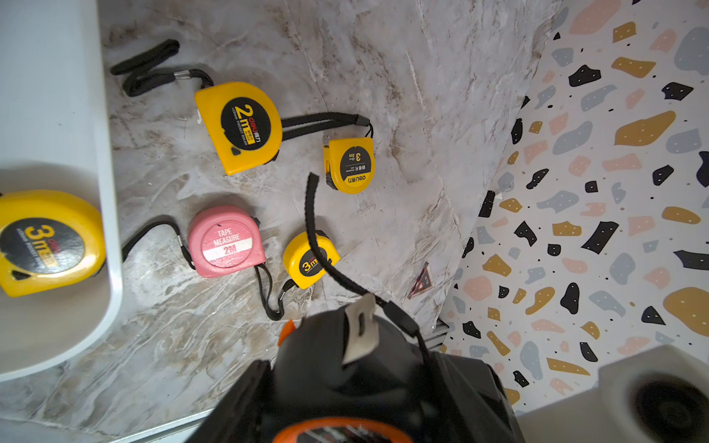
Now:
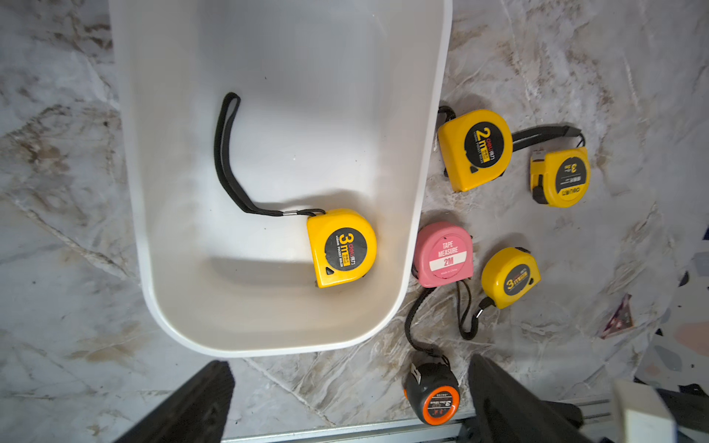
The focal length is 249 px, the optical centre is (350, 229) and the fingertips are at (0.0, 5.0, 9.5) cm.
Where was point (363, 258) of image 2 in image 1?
[81, 255]
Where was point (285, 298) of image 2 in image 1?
out of view
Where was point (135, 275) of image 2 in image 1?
out of view
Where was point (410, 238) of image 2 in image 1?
[106, 226]
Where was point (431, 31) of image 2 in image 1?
out of view
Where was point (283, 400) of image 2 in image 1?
[16, 433]
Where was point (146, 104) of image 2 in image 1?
out of view
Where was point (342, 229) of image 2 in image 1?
[27, 219]
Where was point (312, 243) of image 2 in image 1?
out of view
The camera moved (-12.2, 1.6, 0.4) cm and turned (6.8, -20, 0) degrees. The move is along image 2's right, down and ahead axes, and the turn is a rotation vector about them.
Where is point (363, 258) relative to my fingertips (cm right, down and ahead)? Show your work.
Same point in image 1: (81, 255)
Lens distortion: small
With the camera's turn undone = (81, 255) rotated by (-6.8, 20, 0) degrees = (219, 276)
Parallax in x = 219 - 363 = -144 px
Pixels from centre = 219 - 350 = -131 px
Depth = (focal length * move right - pixels from centre * move ahead) / parallax = (249 * (-12.2) - (-131) * 0.4) / (-144) = (-3037.8 - (-52.4)) / (-144) = -2985.4 / (-144) = 20.7 cm
Right of the camera ≈ 1.1 cm
Down from the camera ≈ 2.2 cm
Offset = (right, down, depth) - fingertips = (1.1, 2.2, 20.7) - (0.0, 5.0, 9.5) = (1.1, -2.8, 11.2) cm
Would the fingertips close on that exact spot? no
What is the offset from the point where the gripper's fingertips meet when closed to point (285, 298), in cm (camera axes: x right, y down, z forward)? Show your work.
Same point in image 1: out of view, so can't triangulate
Depth by eye ≈ 21.5 cm
Right of the camera ≈ -5.6 cm
Down from the camera ≈ 5.6 cm
Offset = (right, down, depth) - fingertips = (-5.6, 5.6, 21.5) - (0.0, 5.0, 9.5) = (-5.6, 0.6, 12.0) cm
Would the fingertips close on that exact spot? no
